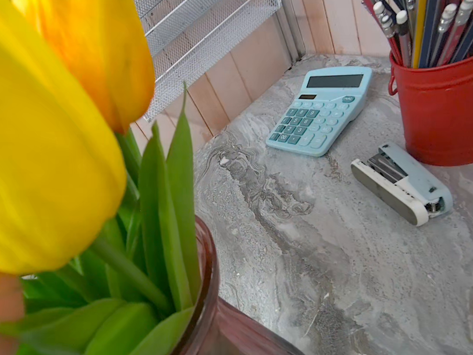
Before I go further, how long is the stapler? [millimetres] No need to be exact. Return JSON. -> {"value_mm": 93}
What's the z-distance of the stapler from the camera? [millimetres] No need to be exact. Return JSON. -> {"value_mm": 331}
